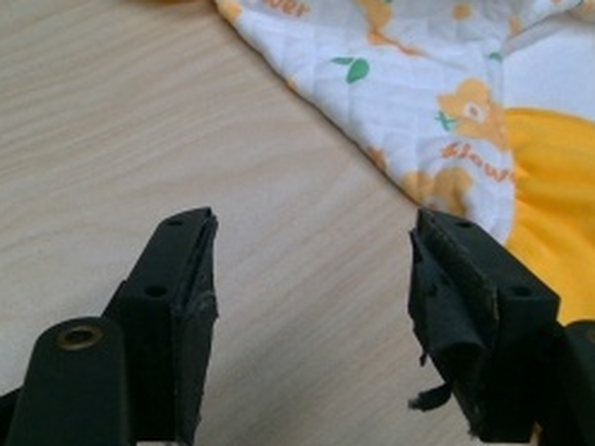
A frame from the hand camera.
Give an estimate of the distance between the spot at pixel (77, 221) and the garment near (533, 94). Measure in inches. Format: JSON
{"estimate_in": 6.5}

